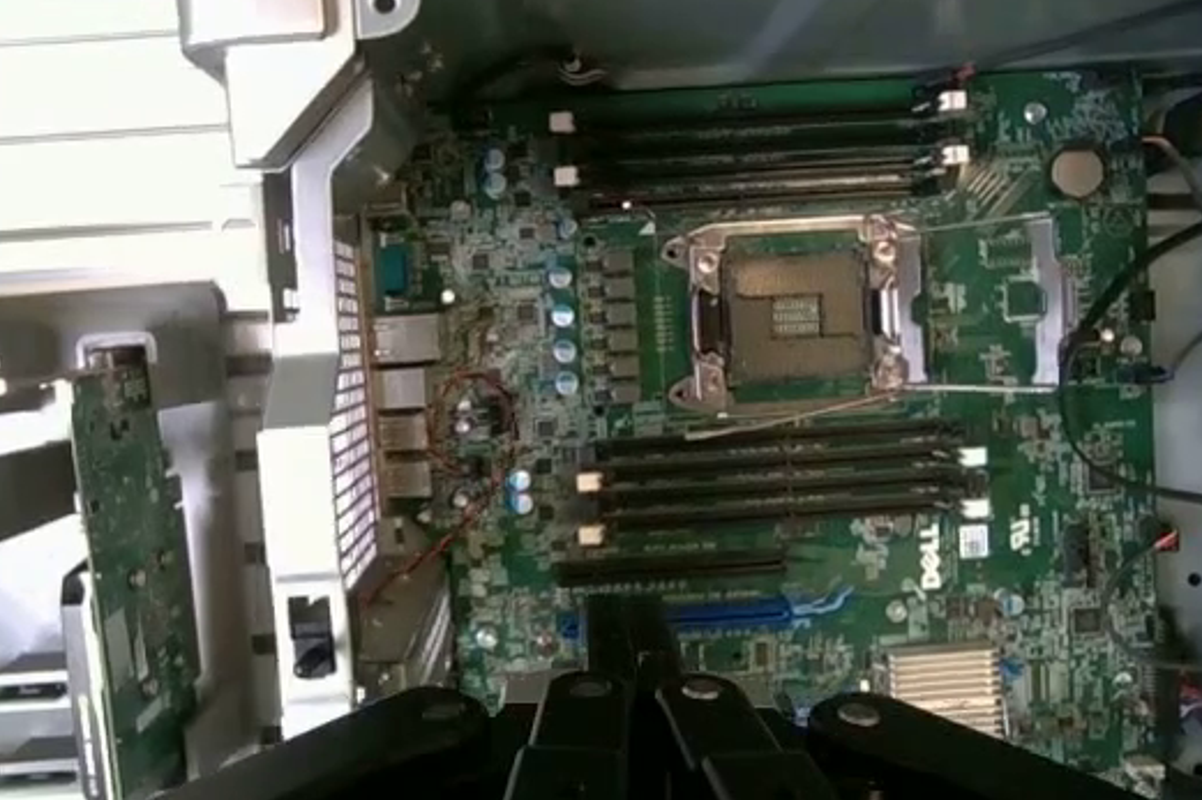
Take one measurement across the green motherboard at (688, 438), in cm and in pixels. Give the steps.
True span ≈ 25.6 cm
Endpoints: (420, 444), (1059, 430)
Span in the image = √((1059 − 420)² + (444 − 430)²) = 639 px
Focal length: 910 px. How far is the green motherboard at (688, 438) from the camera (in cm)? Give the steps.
Depth = focal length × true span ÷ span in the image = 910 × 25.6 ÷ 639 = 36.5 cm
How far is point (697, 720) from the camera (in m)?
0.10
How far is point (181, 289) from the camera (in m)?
0.37
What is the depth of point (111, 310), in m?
0.37
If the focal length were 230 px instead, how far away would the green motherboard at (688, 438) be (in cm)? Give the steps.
Depth = focal length × true span ÷ span in the image = 230 × 25.6 ÷ 639 = 9.2 cm
